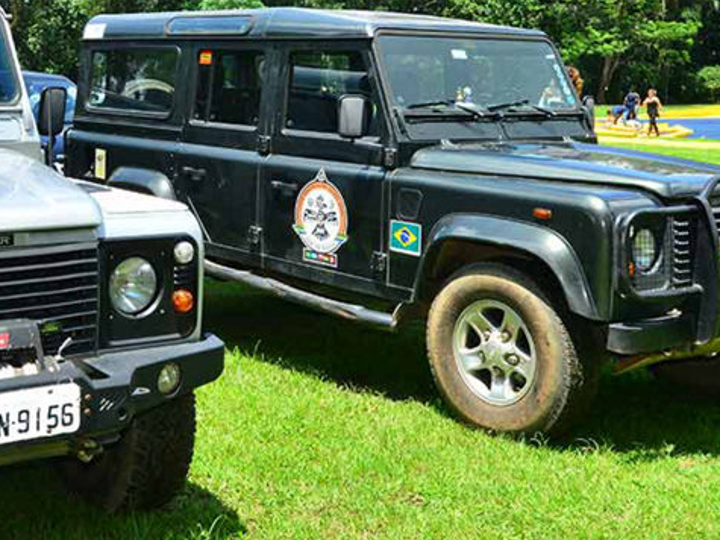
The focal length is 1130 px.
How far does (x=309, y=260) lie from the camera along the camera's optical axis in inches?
272

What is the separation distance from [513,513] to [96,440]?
6.57ft

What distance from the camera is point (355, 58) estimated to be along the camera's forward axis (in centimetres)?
670

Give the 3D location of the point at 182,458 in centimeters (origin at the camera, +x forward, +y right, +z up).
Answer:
(444, -69, -74)

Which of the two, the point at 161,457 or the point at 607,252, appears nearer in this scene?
the point at 161,457

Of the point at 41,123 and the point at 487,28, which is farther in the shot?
the point at 487,28

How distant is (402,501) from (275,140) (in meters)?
2.76

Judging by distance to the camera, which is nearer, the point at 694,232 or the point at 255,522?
the point at 255,522

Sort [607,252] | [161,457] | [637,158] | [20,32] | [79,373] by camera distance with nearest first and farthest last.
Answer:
[79,373], [161,457], [607,252], [637,158], [20,32]

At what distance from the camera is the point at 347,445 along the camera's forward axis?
18.8ft

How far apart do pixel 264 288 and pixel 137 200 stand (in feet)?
10.3

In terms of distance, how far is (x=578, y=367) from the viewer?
5.75 metres

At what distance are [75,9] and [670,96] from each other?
35.8m

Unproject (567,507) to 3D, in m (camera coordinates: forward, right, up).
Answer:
(5.20, 0.85, -1.00)

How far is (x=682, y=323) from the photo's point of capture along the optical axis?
5.71m

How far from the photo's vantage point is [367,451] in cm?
565

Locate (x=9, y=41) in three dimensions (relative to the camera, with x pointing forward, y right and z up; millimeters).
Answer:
(4930, -1592, 1042)

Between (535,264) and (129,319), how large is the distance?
8.69 feet

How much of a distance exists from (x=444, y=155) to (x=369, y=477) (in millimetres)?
1911

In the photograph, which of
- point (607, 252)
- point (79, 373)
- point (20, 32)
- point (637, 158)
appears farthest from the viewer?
point (20, 32)

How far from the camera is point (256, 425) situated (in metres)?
5.92

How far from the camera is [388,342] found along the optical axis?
8.21m

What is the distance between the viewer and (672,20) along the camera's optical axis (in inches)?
2387
